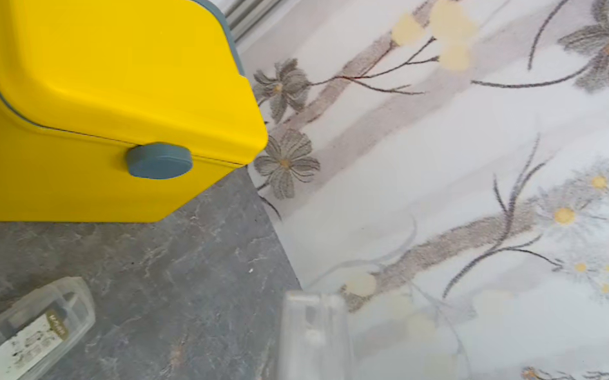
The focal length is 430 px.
Point <17, 136> — depth (centimetres)? -> 21.4 centimeters
Which is the more faraway one, point <269, 41> or point <556, 361>? -> point <269, 41>
Would point <412, 226> be farther from the viewpoint than point <261, 337>? -> yes
Report the depth value at point <259, 306>. (in centimetres) -> 49.9 centimeters
What's the camera depth reading for point <608, 169> (centimetres)? -> 50.6 centimeters
